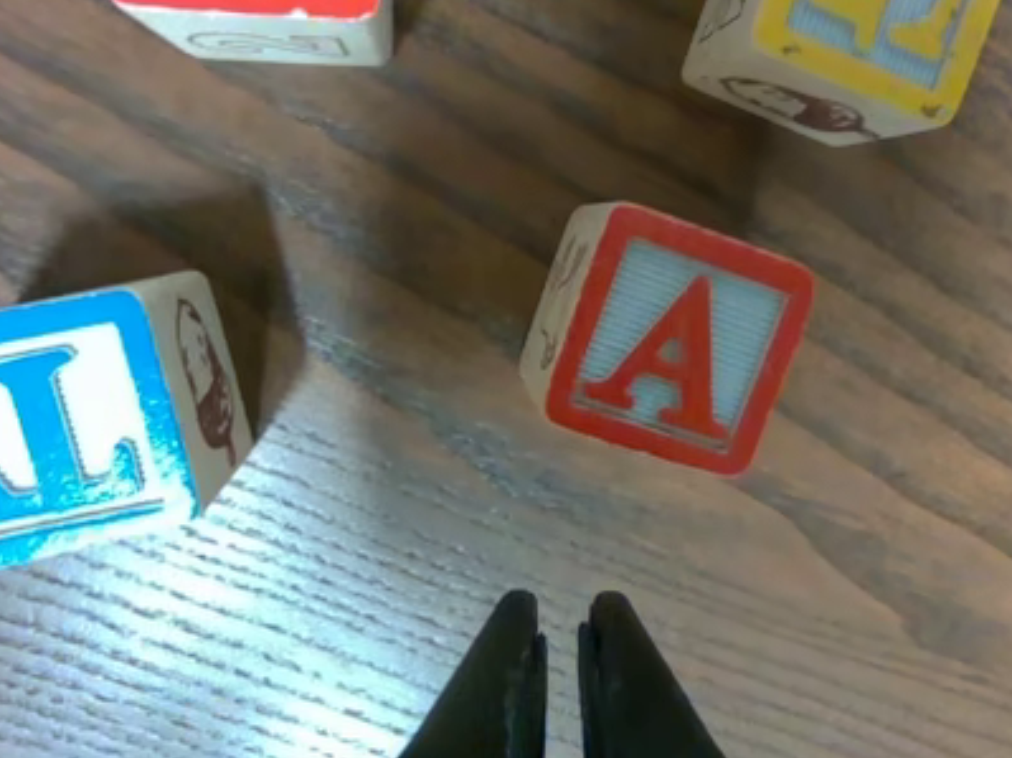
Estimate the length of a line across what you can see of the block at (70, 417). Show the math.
Physical size ≈ 2.9 cm
Endpoints: (42, 303), (101, 539)
Apparent size = √((101 - 42)² + (539 - 303)²) = 243 px
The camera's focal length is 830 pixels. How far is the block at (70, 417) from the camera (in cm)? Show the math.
Distance = focal length × physical size / apparent size = 830 × 2.9 / 243 = 9.9 cm
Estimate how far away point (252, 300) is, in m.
0.127
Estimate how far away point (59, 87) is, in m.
0.119
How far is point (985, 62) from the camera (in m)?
0.138
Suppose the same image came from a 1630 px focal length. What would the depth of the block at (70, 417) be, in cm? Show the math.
Distance = focal length × physical size / apparent size = 1630 × 2.9 / 243 = 19.5 cm
